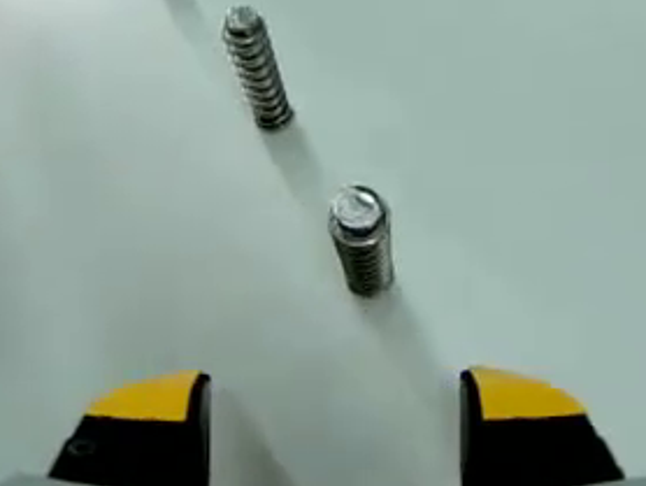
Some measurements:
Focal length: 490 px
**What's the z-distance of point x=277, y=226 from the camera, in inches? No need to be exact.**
It's 7 inches away.

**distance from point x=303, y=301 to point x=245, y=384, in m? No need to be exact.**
Roughly 0.04 metres in a straight line.

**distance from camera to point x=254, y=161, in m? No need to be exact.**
Estimated at 0.19 metres.

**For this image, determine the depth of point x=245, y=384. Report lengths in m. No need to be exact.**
0.16 metres or so.

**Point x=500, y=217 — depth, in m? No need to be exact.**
Roughly 0.17 metres from the viewpoint.

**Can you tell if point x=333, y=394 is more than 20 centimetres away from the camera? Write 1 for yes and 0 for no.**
0

